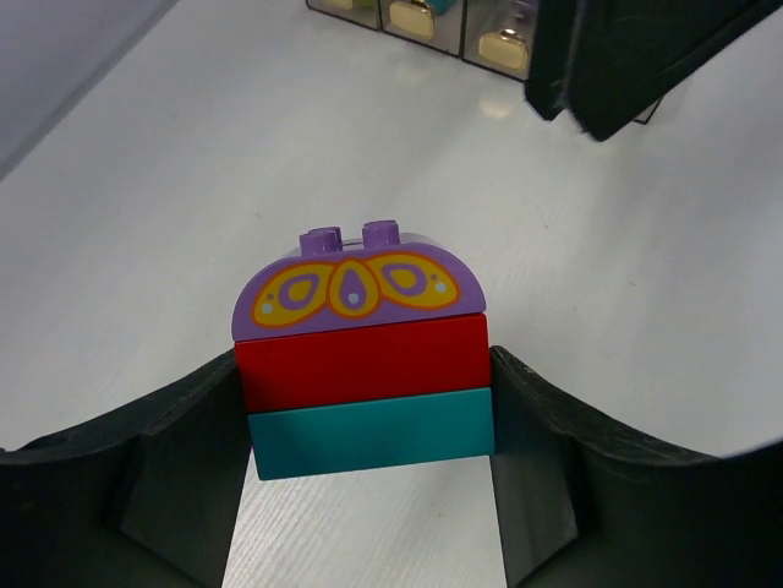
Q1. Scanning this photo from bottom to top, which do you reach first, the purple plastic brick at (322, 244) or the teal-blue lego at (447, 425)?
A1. the teal-blue lego

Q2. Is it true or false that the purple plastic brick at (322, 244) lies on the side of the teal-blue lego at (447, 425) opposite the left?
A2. false

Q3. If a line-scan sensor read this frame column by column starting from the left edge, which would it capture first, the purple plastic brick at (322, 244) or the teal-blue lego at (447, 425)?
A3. the purple plastic brick

